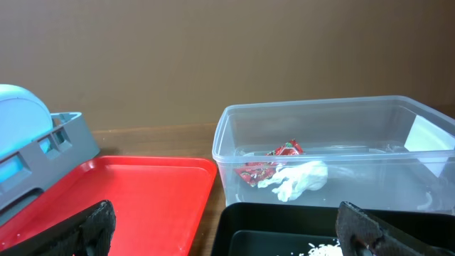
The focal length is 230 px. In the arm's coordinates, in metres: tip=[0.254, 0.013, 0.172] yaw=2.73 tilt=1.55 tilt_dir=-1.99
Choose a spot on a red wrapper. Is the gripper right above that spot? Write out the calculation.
Red wrapper: at (254, 171)
Where the gripper would land: below the picture
Error right in the picture: about 0.026 m
Error up in the picture: about 0.163 m
Picture right, in the arm's axes = (cos(yaw), sin(yaw)) = (cos(2.73), sin(2.73)) = (-0.916, 0.400)
Picture up, in the arm's axes = (-sin(yaw), cos(yaw)) = (-0.400, -0.916)
Move = error right * picture right + error up * picture up = 0.026 * (-0.916, 0.400) + 0.163 * (-0.400, -0.916) = (-0.089, -0.139) m
New position = tip + move = (0.254, 0.013) + (-0.089, -0.139) = (0.165, -0.126) m
Length of the move = sqrt((-0.089)^2 + (-0.139)^2) = 0.165 m
Lined up (within 0.02 m)? 0.165 >= 0.02, so no
